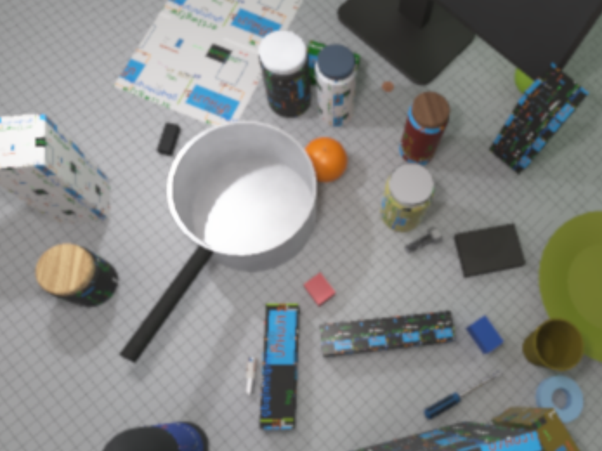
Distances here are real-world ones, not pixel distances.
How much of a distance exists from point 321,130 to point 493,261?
36.1 cm

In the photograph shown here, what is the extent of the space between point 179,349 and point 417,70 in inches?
23.87

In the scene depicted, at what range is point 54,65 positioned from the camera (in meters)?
0.988

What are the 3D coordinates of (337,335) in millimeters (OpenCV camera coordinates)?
(55, 160, 781)

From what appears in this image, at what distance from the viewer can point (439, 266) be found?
84.2 cm

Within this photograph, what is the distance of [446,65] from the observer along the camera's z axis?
94.7 cm

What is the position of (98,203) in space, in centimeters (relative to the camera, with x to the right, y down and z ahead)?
(-28.8, -3.0, 85.5)

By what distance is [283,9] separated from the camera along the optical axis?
1006mm

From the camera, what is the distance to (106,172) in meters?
0.922

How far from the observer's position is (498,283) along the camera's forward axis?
0.827m

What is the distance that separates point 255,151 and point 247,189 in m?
0.063

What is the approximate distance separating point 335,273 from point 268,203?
156mm

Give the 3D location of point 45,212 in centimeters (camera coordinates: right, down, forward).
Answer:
(-35.3, -1.7, 84.7)

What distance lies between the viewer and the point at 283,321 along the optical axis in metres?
0.792

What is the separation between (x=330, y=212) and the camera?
2.890ft

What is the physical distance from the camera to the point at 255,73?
96.7 centimetres
